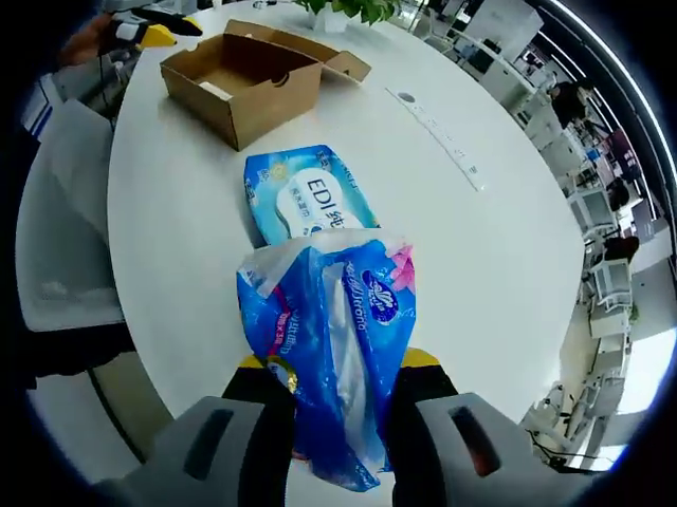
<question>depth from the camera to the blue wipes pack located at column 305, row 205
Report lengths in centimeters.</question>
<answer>21 centimeters</answer>
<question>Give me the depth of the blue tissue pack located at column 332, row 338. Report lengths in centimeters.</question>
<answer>7 centimeters</answer>
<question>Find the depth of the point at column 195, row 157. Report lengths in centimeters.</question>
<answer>25 centimeters</answer>
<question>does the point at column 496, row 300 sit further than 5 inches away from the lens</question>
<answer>yes</answer>
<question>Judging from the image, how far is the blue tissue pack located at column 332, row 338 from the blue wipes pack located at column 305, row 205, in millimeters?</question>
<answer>160 millimeters</answer>
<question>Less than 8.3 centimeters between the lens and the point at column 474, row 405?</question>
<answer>yes</answer>
